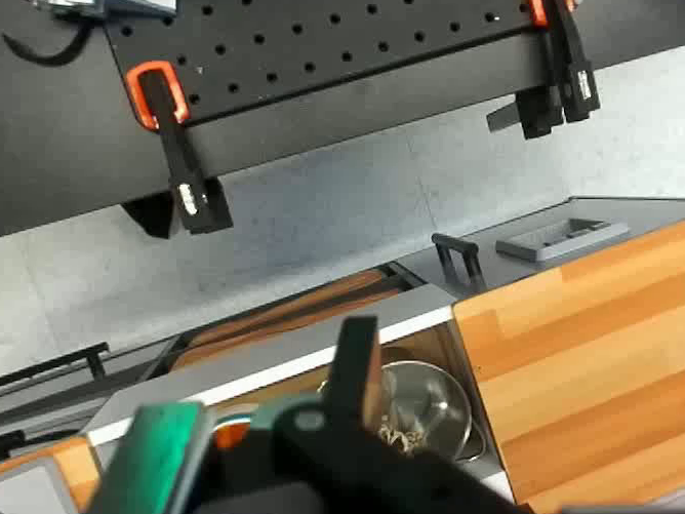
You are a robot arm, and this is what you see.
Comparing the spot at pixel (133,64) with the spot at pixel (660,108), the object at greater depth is the spot at pixel (660,108).
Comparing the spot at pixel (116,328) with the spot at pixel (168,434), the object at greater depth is the spot at pixel (116,328).
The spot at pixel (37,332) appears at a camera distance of 4.2ft.
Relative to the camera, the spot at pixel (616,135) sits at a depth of 4.3ft.
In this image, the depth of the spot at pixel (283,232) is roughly 4.2ft.
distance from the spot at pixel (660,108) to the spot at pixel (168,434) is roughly 4.6ft
